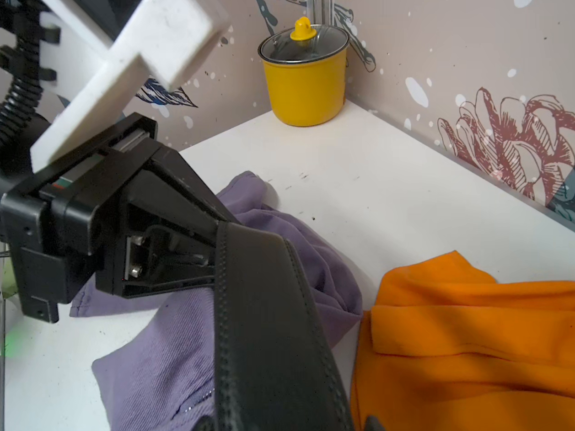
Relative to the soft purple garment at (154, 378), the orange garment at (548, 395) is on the right in the image.
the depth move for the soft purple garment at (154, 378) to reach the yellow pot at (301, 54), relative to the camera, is farther
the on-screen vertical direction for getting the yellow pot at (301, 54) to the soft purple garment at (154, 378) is down
